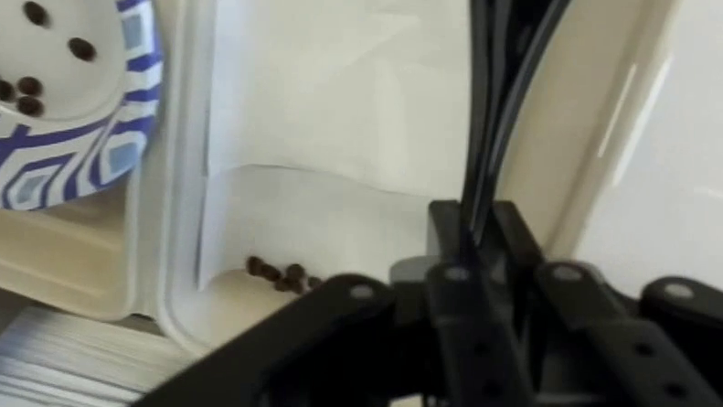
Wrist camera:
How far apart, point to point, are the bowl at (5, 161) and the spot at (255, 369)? Approx. 9.1 inches
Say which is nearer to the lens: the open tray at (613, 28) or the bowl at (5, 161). The open tray
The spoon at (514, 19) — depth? Approx. 5.2 inches
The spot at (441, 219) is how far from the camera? Approx. 6.2 inches
